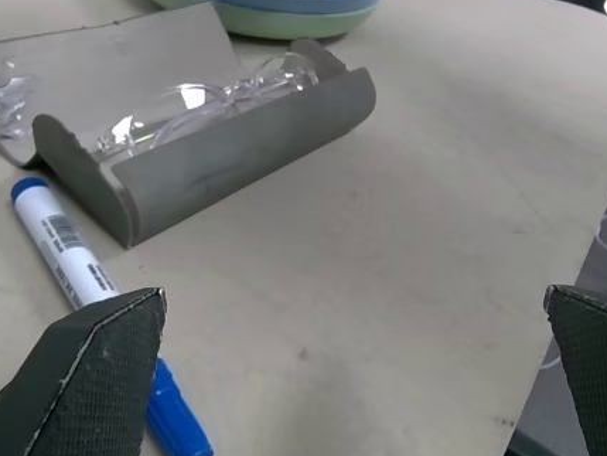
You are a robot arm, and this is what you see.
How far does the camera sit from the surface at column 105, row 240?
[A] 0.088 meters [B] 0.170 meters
B
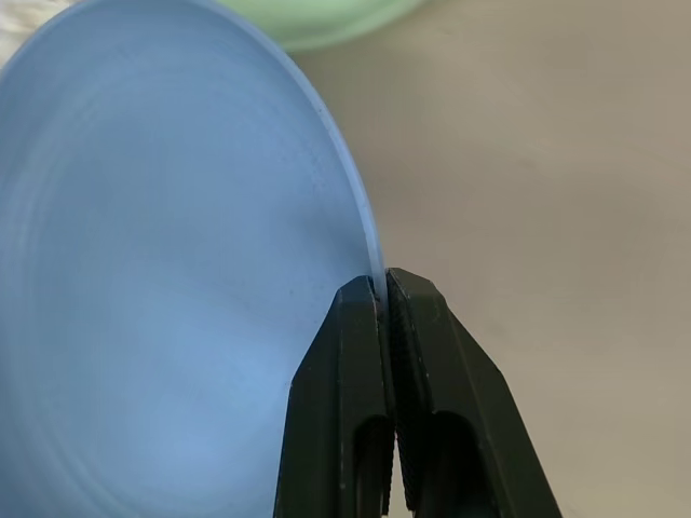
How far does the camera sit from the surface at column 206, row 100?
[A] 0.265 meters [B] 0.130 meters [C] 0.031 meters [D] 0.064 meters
B
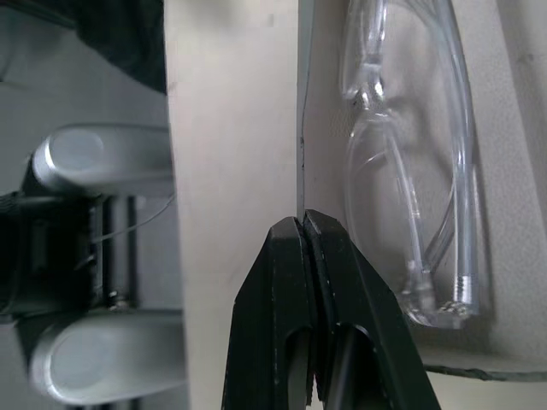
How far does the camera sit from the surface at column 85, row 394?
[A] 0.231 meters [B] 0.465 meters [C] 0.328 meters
C
